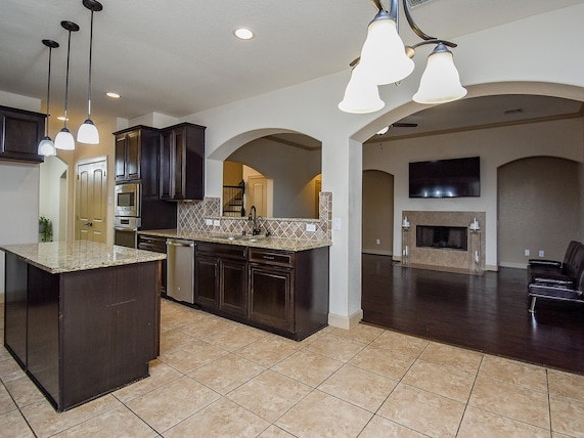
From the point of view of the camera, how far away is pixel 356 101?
5.12 feet

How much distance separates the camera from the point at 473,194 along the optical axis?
22.5ft

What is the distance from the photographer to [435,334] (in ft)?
11.1

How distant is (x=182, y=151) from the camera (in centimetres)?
465

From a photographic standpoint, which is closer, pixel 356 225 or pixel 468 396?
pixel 468 396

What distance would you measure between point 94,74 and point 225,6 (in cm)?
212

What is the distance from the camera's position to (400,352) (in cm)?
294

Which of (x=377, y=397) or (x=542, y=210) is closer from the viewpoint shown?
(x=377, y=397)

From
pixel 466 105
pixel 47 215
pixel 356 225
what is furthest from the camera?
pixel 47 215

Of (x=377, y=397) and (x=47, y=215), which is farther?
(x=47, y=215)

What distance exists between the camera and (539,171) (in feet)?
22.9

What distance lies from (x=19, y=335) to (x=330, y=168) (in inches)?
125

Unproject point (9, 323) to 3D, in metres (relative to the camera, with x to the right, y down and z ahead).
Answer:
(-2.43, 0.90, 2.77)

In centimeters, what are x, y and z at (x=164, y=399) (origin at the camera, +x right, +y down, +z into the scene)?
(-85, 120, 215)

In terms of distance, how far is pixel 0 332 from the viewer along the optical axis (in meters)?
3.23

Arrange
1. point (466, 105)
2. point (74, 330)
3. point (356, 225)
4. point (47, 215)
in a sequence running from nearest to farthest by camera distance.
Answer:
point (74, 330)
point (356, 225)
point (466, 105)
point (47, 215)

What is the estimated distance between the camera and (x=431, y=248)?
7524mm

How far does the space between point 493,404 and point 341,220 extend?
6.50 feet

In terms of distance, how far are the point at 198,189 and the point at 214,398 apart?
322 centimetres

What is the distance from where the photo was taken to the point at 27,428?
1838 mm

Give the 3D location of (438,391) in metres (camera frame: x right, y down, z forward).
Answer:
(1.03, 1.21, 2.32)

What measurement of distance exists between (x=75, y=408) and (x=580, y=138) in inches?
321

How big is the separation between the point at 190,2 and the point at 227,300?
2.80m
